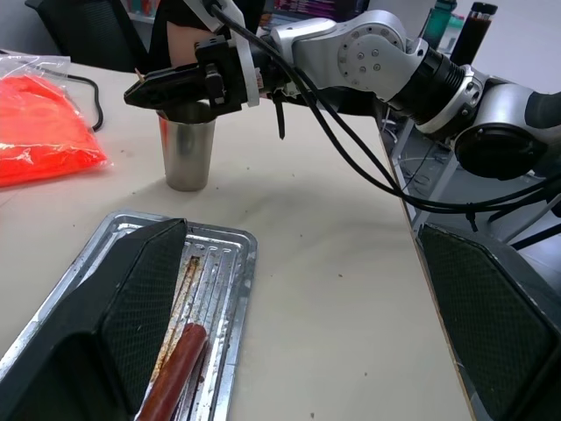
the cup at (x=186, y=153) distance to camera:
34.1 cm.
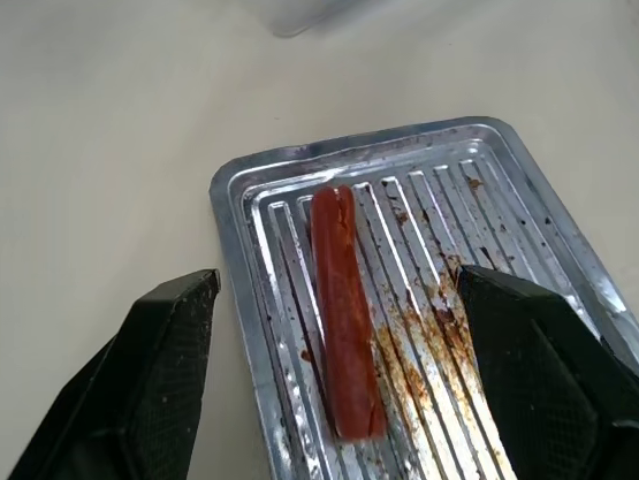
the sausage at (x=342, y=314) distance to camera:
15.6 cm.
